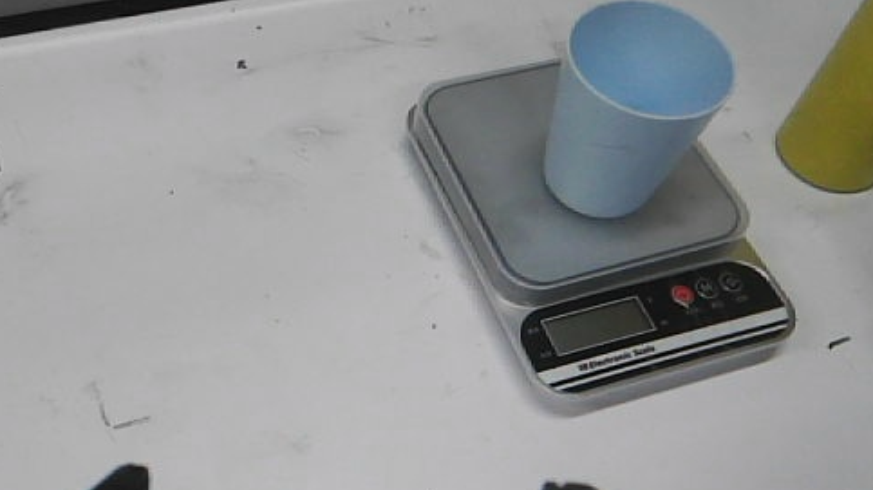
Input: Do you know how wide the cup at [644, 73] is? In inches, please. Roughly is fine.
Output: approx. 3 inches
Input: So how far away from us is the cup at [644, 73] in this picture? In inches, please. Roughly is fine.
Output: approx. 17 inches
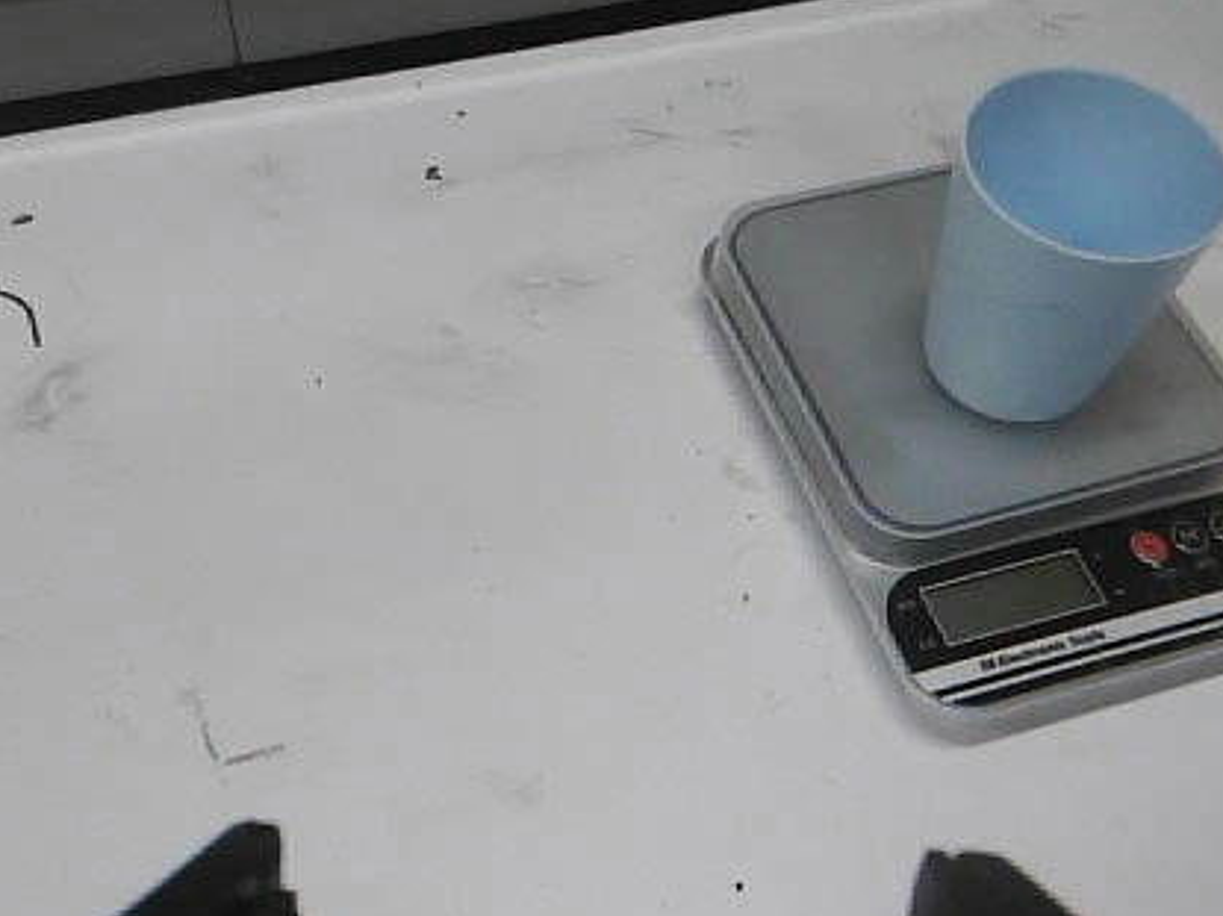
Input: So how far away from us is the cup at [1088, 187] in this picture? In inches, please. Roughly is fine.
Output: approx. 17 inches
